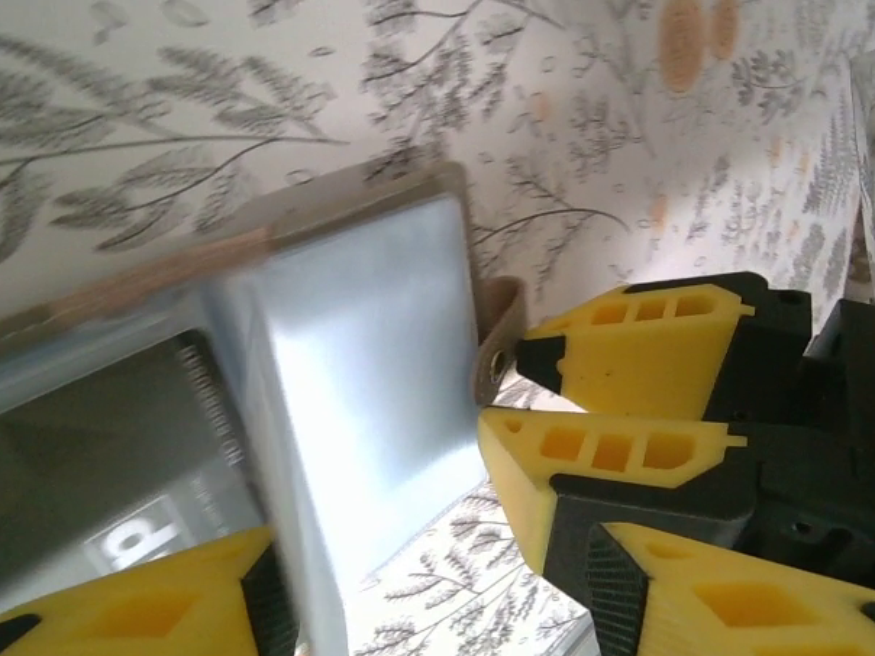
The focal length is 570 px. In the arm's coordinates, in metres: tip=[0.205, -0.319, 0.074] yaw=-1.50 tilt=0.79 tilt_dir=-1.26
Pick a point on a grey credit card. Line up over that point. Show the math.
Grey credit card: at (118, 471)
Going straight down, the gripper lands at: (289, 451)
Gap right in the image ≈ -0.035 m
Gap up in the image ≈ 0.009 m (measured parallel to the ground, though from here the point appears below the landing spot)
Image right, in the arm's axes = (cos(yaw), sin(yaw)) = (cos(-1.50), sin(-1.50)) = (0.071, -0.997)
Image up, in the arm's axes = (-sin(yaw), cos(yaw)) = (0.997, 0.071)
Move = gap right × image right + gap up × image up = -0.035 × (0.071, -0.997) + 0.009 × (0.997, 0.071) = (0.006, 0.036) m
New position = tip + move = (0.205, -0.319) + (0.006, 0.036) = (0.211, -0.283) m
Distance to move = √(0.006² + 0.036²) = 0.036 m
Lined up to begin with (within 0.02 m)? 0.036 ≥ 0.02, so no
